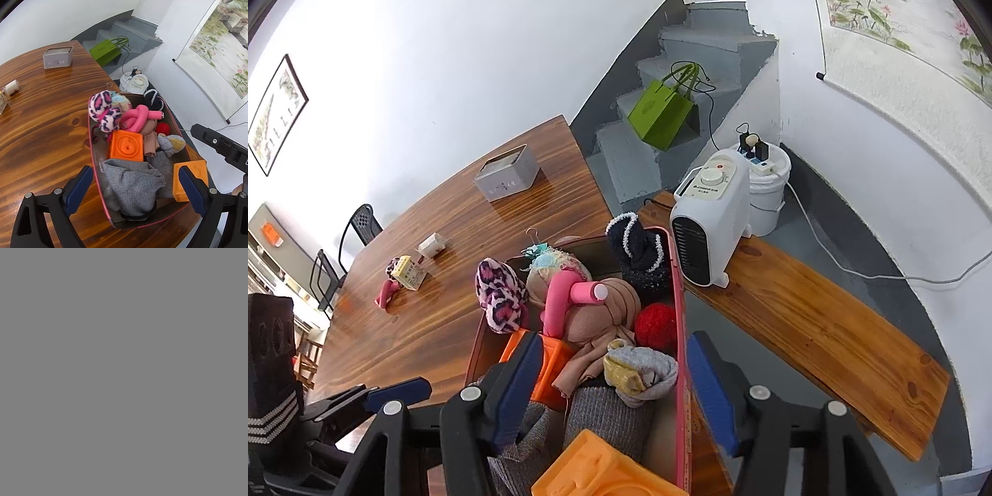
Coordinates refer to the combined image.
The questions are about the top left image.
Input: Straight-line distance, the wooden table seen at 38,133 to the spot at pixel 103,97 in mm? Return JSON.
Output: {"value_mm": 173}
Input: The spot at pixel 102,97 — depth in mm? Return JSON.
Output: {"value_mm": 172}
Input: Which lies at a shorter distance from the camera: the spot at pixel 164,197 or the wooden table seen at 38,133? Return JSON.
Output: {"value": "spot at pixel 164,197"}
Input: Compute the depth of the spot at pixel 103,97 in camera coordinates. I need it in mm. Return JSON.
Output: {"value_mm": 173}
